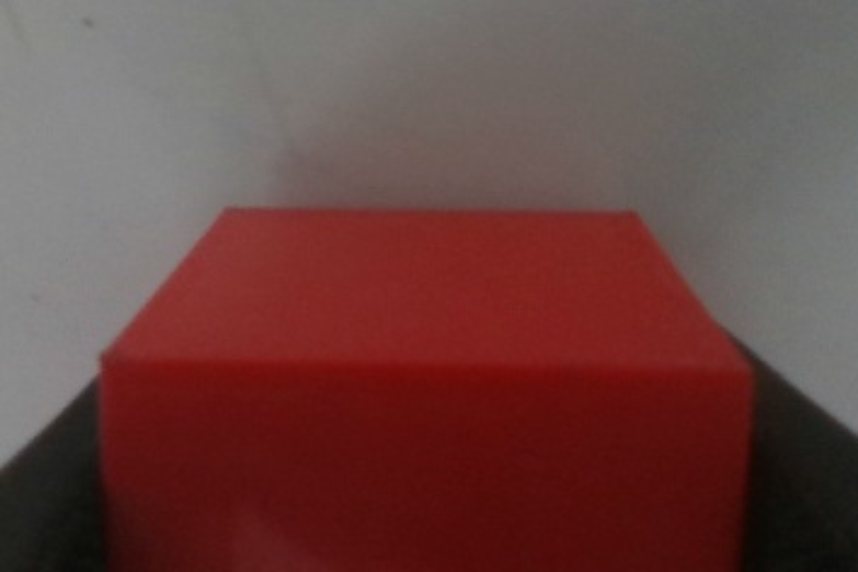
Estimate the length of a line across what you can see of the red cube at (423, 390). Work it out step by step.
True size ~ 5.5 cm
Opposite edges: (100, 390), (752, 390)
Apparent size = 752 - 100 = 652 px
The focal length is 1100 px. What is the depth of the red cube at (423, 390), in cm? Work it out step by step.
Depth = focal length * true size / apparent size = 1100 * 5.5 / 652 = 9.3 cm
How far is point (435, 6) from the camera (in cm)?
13.9
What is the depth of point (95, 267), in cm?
14.5
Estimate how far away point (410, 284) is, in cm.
11.4
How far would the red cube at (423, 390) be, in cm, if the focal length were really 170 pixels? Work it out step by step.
Depth = focal length * true size / apparent size = 170 * 5.5 / 652 = 1.4 cm
